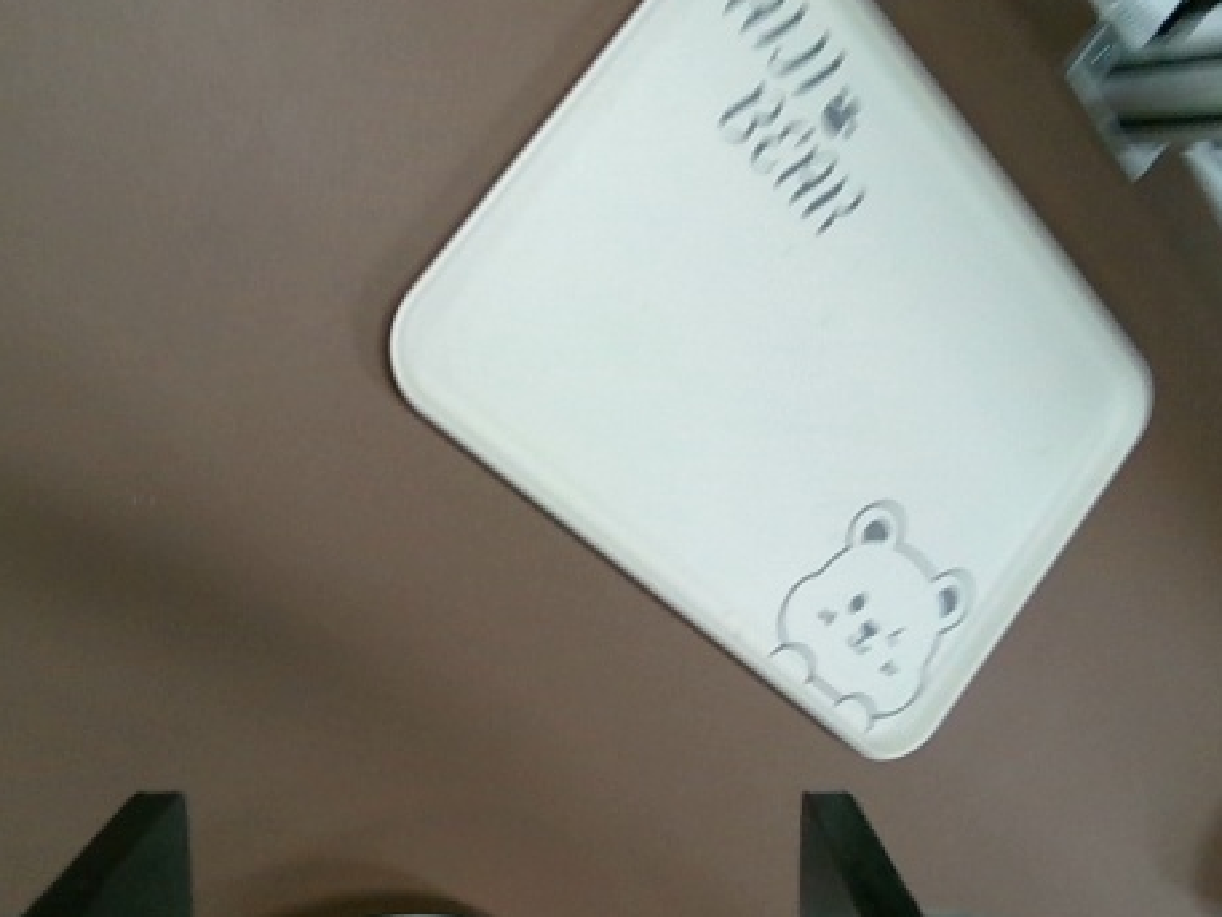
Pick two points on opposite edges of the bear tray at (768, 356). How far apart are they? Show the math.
Physical size ≈ 27.6 cm
Edges: (625, 571), (967, 128)
Size in the image = sqrt((967 - 625)^2 + (571 - 128)^2) = 560 px
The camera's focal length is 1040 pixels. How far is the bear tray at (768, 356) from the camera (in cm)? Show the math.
Distance = focal length * physical size / size in the image = 1040 * 27.6 / 560 = 51.3 cm
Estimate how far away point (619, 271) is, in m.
0.45
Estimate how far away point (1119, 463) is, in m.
0.60
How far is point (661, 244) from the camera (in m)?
0.46
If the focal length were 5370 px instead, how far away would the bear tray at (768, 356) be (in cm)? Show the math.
Distance = focal length * physical size / size in the image = 5370 * 27.6 / 560 = 264.7 cm
